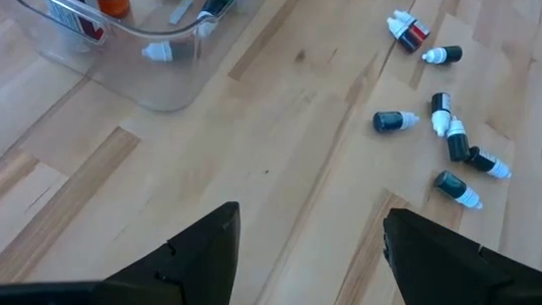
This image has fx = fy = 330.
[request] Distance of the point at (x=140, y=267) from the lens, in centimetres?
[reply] 6.3 cm.
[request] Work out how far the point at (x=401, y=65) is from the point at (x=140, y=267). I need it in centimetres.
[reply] 37.3 cm.
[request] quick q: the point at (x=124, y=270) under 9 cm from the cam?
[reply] Yes.
